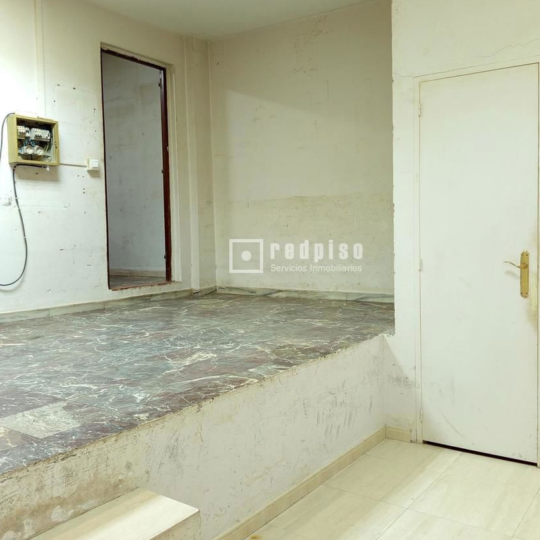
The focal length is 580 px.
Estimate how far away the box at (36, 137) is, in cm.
428.6
